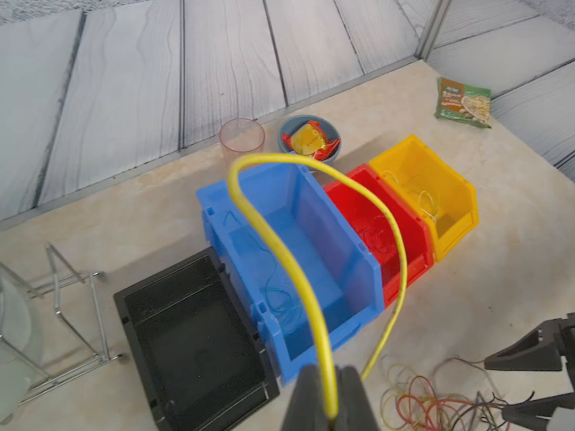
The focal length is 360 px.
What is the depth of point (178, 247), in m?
0.52
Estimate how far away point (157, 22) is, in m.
0.47
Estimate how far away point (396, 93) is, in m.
0.83
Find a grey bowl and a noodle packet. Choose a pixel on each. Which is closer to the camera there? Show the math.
Grey bowl: at (290, 129), depth ≈ 66.2 cm
Noodle packet: at (460, 102), depth ≈ 82.2 cm
Depths: 66.2 < 82.2
Closer to the camera: grey bowl
